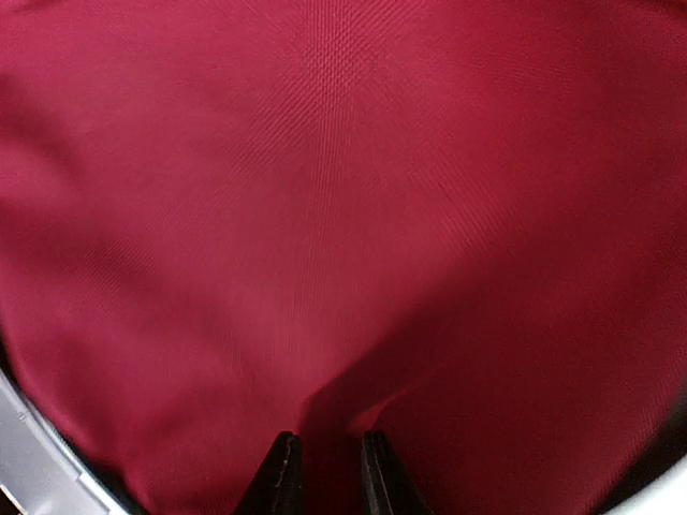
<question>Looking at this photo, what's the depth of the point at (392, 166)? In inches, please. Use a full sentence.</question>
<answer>The point at (392, 166) appears at a camera distance of 3.4 inches.</answer>
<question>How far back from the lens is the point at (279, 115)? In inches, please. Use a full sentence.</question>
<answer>The z-distance from the camera to the point at (279, 115) is 3.4 inches.</answer>
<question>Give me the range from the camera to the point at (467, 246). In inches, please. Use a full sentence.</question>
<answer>The depth of the point at (467, 246) is 3.3 inches.</answer>
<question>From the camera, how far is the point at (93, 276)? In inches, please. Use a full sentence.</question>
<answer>Measured from the camera, the point at (93, 276) is 4.0 inches away.</answer>
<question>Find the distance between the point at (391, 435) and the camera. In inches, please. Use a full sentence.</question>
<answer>Seen from the camera, the point at (391, 435) lies at a depth of 3.5 inches.</answer>
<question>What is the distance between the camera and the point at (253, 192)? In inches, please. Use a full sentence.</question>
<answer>From the lens, the point at (253, 192) is about 3.6 inches away.</answer>
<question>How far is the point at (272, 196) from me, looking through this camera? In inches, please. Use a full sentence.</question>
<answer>The point at (272, 196) is at a depth of 3.5 inches.</answer>
